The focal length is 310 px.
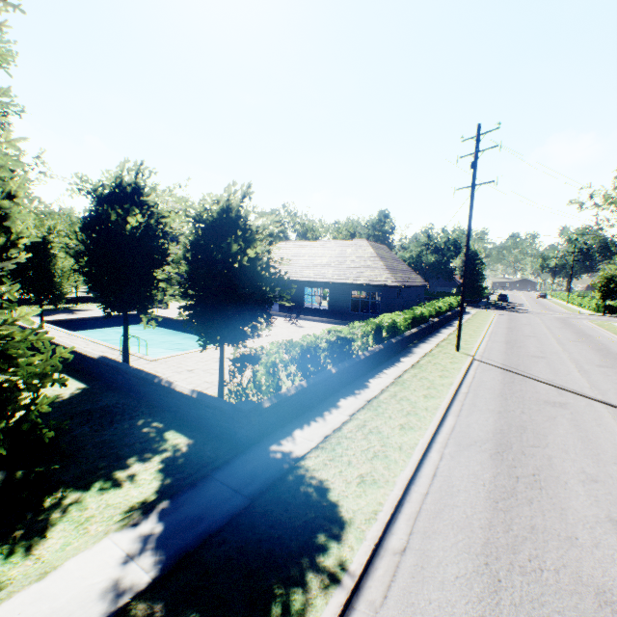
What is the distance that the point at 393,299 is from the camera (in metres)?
25.3

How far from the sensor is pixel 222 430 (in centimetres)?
759

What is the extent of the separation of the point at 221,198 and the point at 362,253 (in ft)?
75.3

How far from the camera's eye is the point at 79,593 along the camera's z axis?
3754mm

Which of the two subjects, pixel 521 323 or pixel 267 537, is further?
pixel 521 323

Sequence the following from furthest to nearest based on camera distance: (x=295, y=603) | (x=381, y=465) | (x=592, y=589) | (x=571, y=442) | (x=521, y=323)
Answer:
1. (x=521, y=323)
2. (x=571, y=442)
3. (x=381, y=465)
4. (x=592, y=589)
5. (x=295, y=603)

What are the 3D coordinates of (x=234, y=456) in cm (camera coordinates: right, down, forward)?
(-159, 319, 665)

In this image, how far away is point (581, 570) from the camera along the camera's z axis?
443 cm

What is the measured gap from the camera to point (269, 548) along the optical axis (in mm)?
4469

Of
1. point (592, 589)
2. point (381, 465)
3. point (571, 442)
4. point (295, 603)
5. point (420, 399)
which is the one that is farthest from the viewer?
point (420, 399)

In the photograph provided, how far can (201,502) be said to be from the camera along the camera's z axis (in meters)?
5.30

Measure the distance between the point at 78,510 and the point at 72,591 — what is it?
5.48ft

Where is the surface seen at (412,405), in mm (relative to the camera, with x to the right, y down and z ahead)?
(3260, 3047, 9703)

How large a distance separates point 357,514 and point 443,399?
6.32m

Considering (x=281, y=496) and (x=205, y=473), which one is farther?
(x=205, y=473)

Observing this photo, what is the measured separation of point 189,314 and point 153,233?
498 centimetres

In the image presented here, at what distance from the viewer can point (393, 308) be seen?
83.3 ft

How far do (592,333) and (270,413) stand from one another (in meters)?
32.0

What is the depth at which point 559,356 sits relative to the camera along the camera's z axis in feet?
57.8

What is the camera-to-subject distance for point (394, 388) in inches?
440

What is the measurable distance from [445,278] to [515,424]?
52317 millimetres

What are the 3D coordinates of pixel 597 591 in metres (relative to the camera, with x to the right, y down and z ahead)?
(3.87, 3.79, 4.13)

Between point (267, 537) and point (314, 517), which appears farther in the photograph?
point (314, 517)
